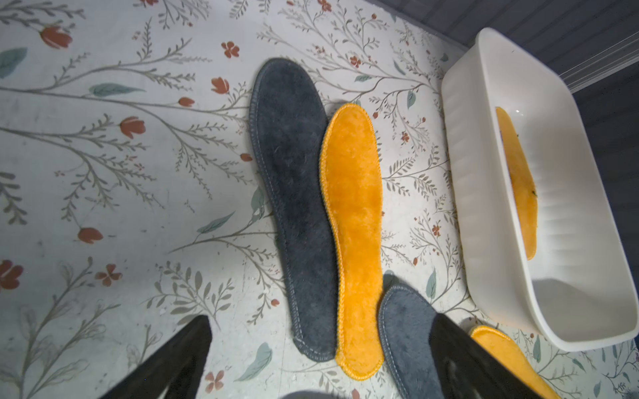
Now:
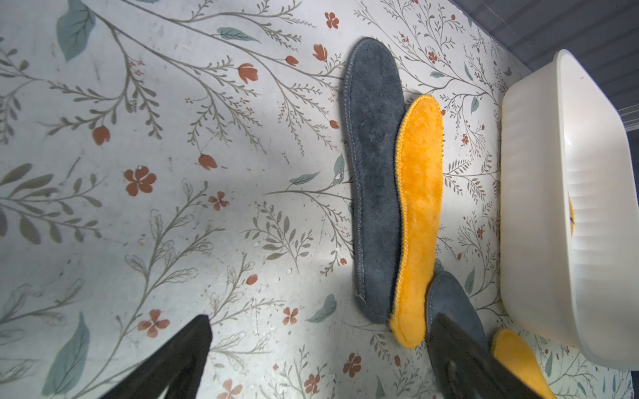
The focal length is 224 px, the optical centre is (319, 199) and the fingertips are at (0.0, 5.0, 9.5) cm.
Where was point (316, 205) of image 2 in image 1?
[233, 249]
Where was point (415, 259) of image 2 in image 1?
[355, 282]
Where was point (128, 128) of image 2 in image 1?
out of view
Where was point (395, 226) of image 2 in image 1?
[329, 250]
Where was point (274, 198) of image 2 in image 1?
[180, 255]
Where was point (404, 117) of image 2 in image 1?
[325, 132]
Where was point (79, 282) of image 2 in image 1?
out of view
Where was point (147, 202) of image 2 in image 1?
[13, 299]
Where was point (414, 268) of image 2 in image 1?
[356, 291]
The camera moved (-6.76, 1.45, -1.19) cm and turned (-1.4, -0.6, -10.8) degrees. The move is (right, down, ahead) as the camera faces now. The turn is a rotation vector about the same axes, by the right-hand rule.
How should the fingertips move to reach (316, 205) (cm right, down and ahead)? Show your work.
In image 1: (233, 249)
Lens distortion: small
With the camera's turn undone = (233, 249) rotated by (1.4, 0.6, 10.8) degrees = (229, 227)
Shift in x = 229 - 316 = -87 px
Pixels from centre = 229 - 319 = -90 px
Depth = (focal length * move right - pixels from centre * move ahead) / shift = (224 * (-6.76) - (-90) * (-1.19)) / (-87) = (-1514.24 - 107.1) / (-87) = -1621.34 / (-87) = 18.6 cm
Right of the camera = (x - centre x) * depth / focal length = (316 - 319) * 18.6 / 224 = -0.2 cm
Down from the camera = (y - centre y) * depth / focal length = (205 - 199) * 18.6 / 224 = 0.5 cm
Offset = (right, down, depth) - fingertips = (-0.2, 0.5, 18.6) - (0.0, 5.0, 9.5) = (-0.2, -4.5, 9.1) cm
Would the fingertips close on that exact spot? no
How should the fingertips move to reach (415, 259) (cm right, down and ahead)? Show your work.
In image 1: (355, 282)
Lens distortion: small
With the camera's turn undone = (355, 282) rotated by (1.4, 0.6, 10.8) degrees = (341, 281)
Shift in x = 341 - 415 = -74 px
Pixels from centre = 341 - 319 = 22 px
Depth = (focal length * move right - pixels from centre * move ahead) / shift = (224 * (-6.76) - 22 * (-1.19)) / (-74) = (-1514.24 - (-26.18)) / (-74) = -1488.06 / (-74) = 20.1 cm
Right of the camera ~ 8.6 cm
Down from the camera ~ 5.1 cm
Offset = (right, down, depth) - fingertips = (8.6, 5.1, 20.1) - (0.0, 5.0, 9.5) = (8.6, 0.1, 10.6) cm
Would the fingertips close on that exact spot? no
